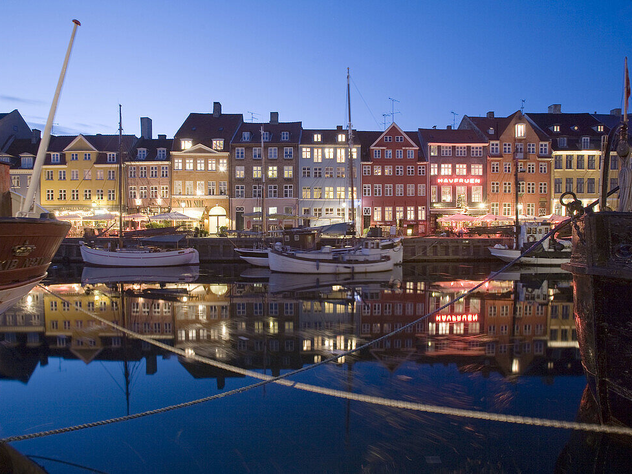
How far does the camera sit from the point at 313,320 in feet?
44.0

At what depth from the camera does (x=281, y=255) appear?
2712cm

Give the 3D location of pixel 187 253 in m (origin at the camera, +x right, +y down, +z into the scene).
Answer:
(-9.54, 1.20, 32.30)

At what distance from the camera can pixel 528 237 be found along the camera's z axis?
35.6 metres

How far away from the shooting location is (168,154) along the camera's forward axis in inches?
1928

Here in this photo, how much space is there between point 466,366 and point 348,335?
343cm

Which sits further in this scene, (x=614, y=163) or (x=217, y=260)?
(x=614, y=163)

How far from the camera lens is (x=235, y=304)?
16342mm

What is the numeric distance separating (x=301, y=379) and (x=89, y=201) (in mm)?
47106

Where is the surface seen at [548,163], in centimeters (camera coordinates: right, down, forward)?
(2554, -811, 4845)

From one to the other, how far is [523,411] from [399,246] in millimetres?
26410

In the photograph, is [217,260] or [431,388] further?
[217,260]

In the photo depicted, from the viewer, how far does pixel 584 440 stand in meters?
5.89

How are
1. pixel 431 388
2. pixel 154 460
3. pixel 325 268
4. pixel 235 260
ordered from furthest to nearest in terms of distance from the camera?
pixel 235 260, pixel 325 268, pixel 431 388, pixel 154 460

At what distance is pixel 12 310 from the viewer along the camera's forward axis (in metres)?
15.0

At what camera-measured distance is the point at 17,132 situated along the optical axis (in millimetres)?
52410

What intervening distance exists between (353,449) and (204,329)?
7577 millimetres

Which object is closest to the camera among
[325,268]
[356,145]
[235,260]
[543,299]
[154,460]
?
[154,460]

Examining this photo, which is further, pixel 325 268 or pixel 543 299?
pixel 325 268

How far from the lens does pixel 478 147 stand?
157 ft

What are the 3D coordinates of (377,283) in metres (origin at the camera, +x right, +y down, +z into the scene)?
(3.23, 2.45, 23.05)

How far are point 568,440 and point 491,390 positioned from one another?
1.78 m

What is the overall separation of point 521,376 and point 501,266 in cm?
2826
